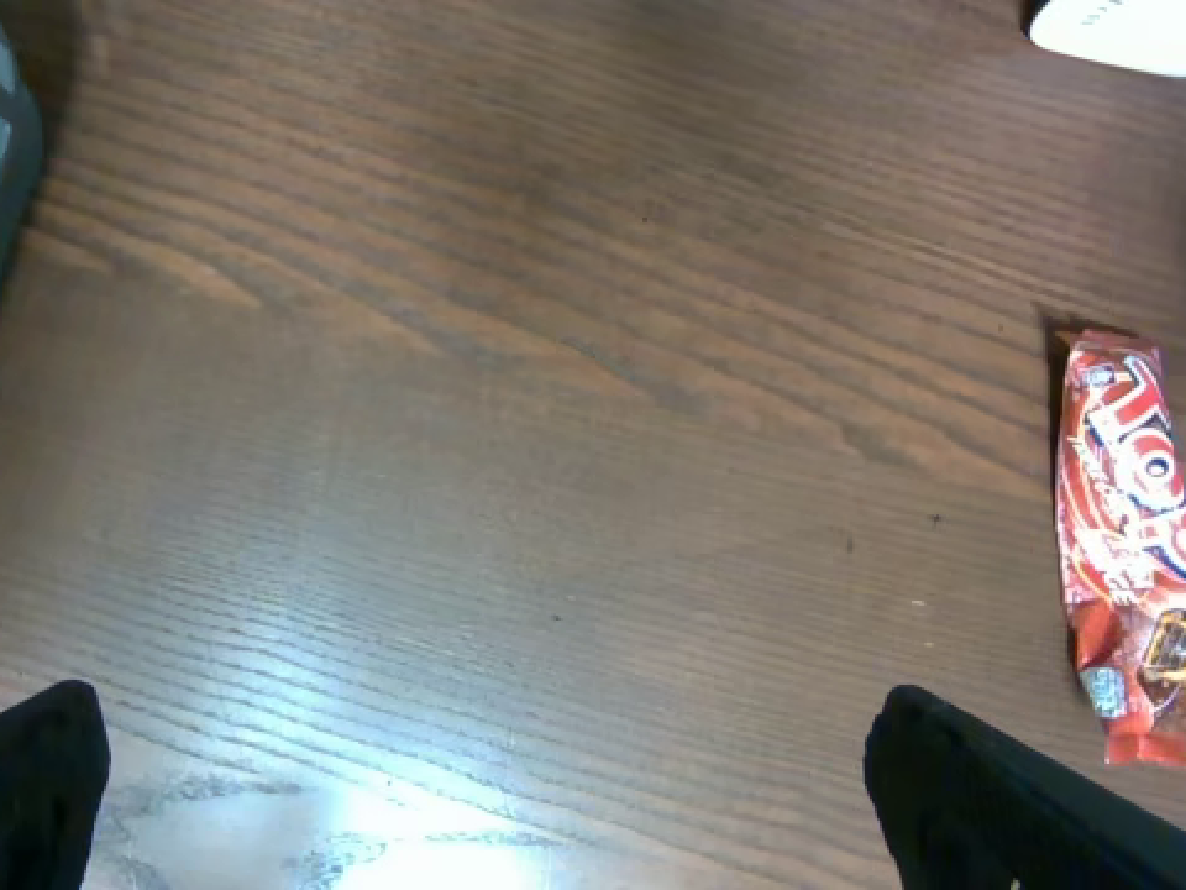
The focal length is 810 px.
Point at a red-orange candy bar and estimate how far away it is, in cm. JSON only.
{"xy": [1132, 564], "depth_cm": 32.0}
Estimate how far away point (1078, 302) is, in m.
0.33
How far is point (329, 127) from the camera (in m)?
0.32
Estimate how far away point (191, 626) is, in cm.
32.1
